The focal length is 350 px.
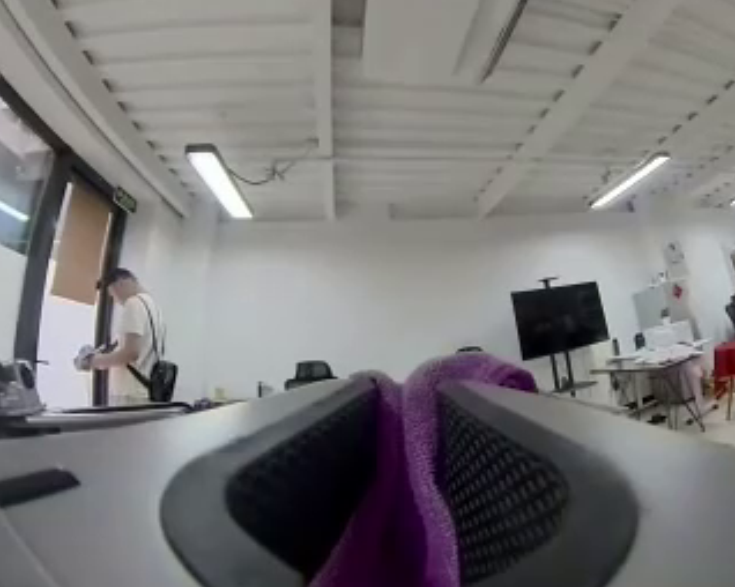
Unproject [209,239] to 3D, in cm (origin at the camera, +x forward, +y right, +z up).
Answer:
(371.5, -175.1, 53.2)

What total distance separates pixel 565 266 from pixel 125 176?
499.7 cm

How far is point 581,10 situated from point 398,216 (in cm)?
296.7

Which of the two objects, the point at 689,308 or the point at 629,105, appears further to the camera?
the point at 689,308

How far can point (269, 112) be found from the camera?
7.643 ft

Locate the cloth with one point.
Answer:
[387,576]

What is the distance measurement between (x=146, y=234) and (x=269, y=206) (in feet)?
4.352

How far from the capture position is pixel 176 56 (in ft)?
5.613

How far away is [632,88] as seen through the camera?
203.1 cm

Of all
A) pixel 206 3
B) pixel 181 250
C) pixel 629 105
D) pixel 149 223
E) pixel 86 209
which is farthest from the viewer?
pixel 181 250

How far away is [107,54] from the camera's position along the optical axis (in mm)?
1596

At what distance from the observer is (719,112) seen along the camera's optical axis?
215.6 cm

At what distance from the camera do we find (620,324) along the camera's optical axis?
4051 millimetres

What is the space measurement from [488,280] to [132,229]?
3864 mm

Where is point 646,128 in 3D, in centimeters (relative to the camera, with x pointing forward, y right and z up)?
(256.7, 279.8, 149.7)

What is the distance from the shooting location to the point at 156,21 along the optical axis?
1.434 meters

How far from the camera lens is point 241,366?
377.9 cm
